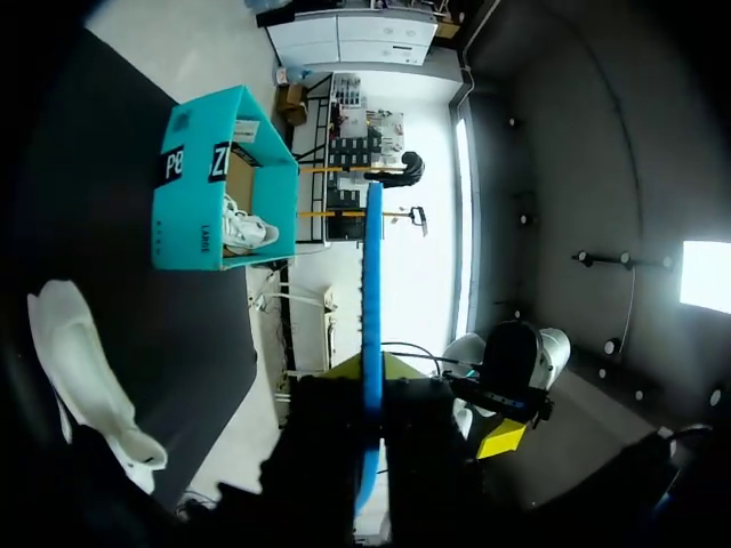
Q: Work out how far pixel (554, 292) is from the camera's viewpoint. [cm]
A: 231.7
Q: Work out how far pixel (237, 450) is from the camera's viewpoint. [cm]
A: 134.9
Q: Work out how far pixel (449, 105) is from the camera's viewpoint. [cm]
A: 314.5
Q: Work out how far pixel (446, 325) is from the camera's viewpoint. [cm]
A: 331.7
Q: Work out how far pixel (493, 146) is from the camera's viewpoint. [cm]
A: 287.4
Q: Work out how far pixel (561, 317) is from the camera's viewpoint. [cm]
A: 217.3
